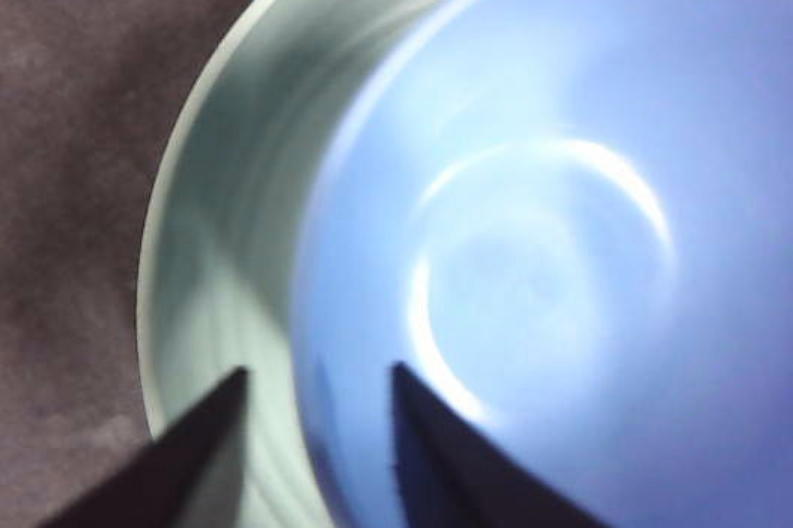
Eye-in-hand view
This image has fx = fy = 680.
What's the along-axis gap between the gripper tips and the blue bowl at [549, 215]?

About 0.057 m, forward only.

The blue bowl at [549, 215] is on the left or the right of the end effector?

Right!

